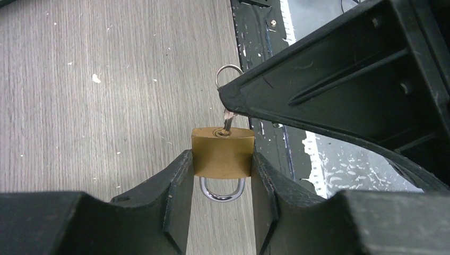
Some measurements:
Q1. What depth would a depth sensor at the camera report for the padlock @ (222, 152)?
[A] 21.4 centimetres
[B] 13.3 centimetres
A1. [B]

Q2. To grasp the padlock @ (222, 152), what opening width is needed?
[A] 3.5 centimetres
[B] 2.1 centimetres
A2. [A]

